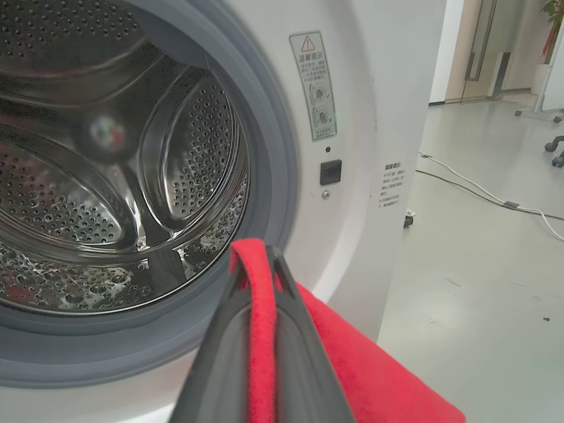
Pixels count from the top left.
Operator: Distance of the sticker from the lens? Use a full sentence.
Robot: From where the picture was taken, the sticker is about 0.200 metres away.
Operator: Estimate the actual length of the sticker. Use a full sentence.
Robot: The actual length of the sticker is close to 0.072 metres.
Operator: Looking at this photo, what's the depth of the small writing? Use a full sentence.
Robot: Along the camera's viewing axis, the small writing is 0.265 metres out.
